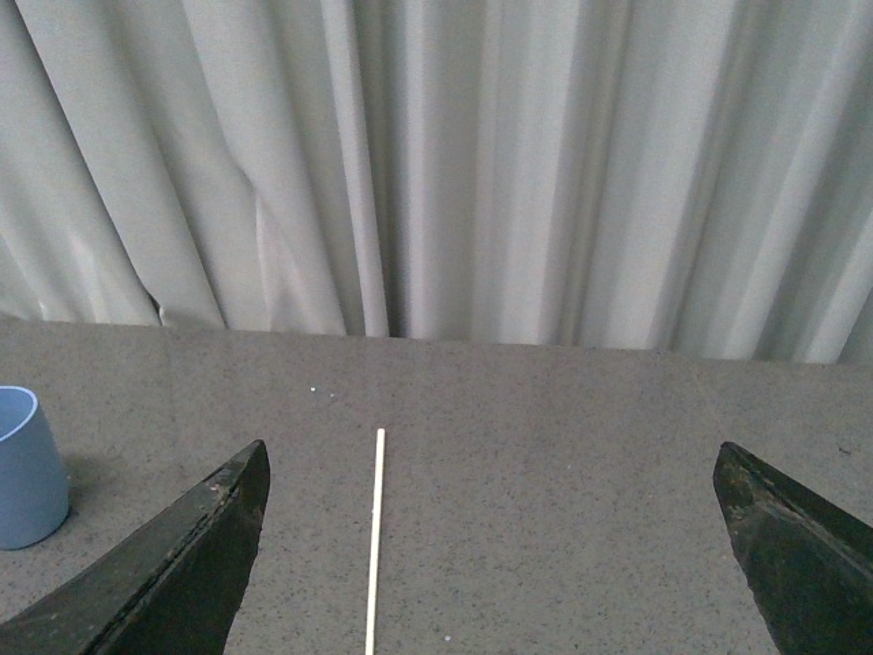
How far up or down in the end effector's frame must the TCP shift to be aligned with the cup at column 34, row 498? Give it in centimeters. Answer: The gripper should go 23.3cm down.
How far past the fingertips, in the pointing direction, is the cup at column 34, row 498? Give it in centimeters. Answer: About 20.5cm along the axis.
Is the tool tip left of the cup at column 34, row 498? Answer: no
